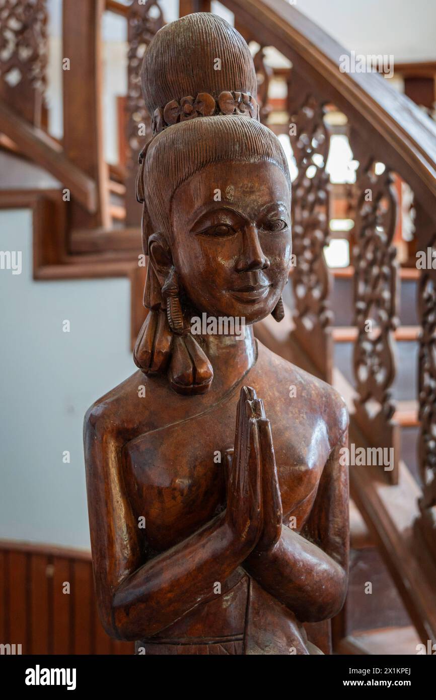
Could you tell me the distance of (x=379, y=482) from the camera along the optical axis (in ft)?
6.82

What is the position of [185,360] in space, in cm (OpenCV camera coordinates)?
(-5, 2, 118)

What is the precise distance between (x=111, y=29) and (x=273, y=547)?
495 cm

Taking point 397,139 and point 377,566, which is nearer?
point 397,139

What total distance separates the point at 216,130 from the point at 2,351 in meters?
1.75

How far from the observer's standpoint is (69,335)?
8.27 feet

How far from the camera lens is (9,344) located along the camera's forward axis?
2641mm

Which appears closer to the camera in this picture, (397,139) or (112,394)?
(112,394)

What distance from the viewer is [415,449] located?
2.59 metres

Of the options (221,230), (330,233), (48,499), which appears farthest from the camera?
(48,499)

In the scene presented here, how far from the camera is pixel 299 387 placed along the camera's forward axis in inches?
50.7

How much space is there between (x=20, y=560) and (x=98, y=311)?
1057 millimetres

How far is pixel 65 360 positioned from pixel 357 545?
3.79ft

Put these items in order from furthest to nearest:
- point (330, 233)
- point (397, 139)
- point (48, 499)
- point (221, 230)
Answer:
1. point (48, 499)
2. point (330, 233)
3. point (397, 139)
4. point (221, 230)

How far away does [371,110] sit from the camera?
189 cm

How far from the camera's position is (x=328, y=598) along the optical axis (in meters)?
1.22

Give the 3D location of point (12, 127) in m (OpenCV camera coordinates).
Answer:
(-0.79, -0.85, 2.80)

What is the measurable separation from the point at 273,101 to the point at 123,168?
2106 mm

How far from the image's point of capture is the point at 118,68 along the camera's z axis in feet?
18.4

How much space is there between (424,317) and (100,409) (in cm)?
106

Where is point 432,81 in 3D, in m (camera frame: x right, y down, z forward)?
(1.27, -1.59, 4.35)

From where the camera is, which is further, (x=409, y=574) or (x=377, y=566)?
(x=377, y=566)

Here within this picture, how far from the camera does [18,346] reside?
263 cm
